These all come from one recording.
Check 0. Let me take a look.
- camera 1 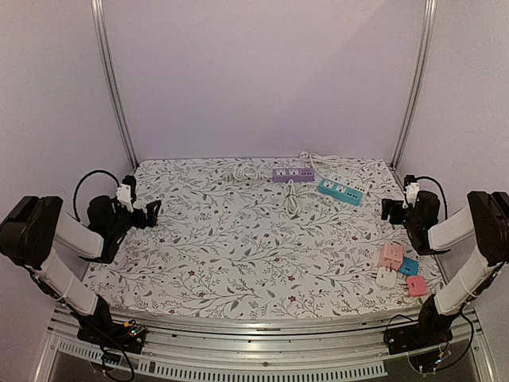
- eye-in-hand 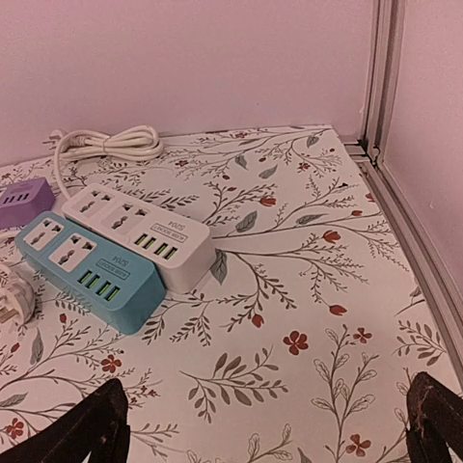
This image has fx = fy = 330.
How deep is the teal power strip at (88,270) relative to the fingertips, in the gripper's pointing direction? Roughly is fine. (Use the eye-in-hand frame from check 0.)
124 mm.
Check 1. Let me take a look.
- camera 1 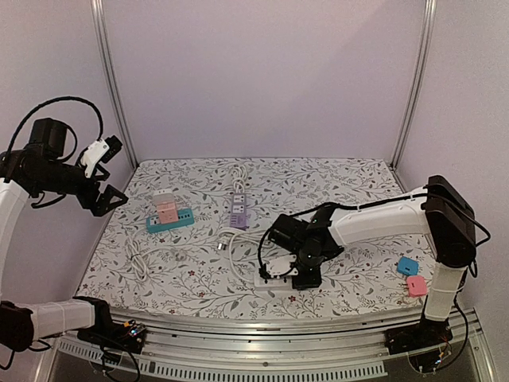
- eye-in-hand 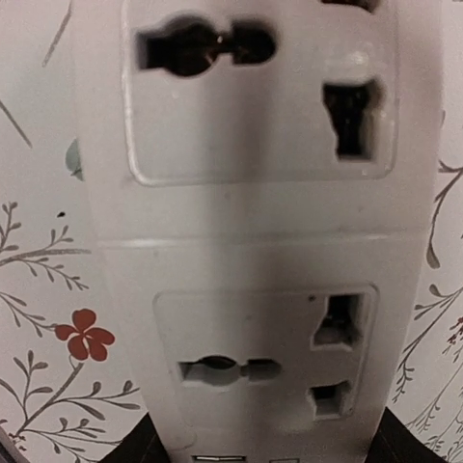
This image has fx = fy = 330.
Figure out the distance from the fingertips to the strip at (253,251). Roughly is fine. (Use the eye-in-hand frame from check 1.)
66 mm.
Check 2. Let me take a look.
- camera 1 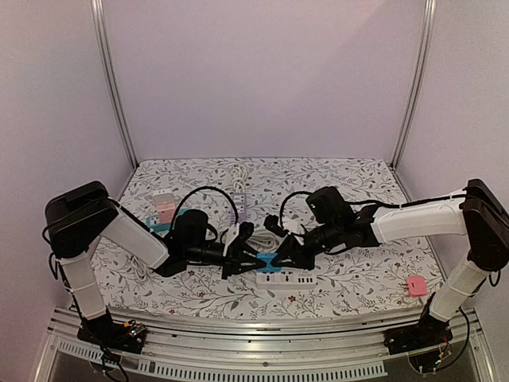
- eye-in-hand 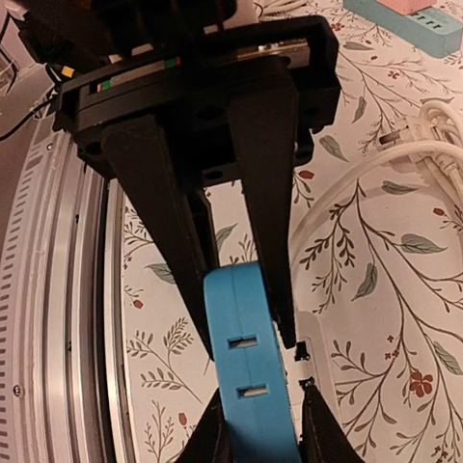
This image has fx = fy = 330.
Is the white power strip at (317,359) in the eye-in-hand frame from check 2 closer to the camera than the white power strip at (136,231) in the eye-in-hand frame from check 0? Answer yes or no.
Yes.
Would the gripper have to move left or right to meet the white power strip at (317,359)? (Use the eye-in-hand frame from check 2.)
Right.
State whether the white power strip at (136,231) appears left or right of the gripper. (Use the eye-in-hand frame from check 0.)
Left.
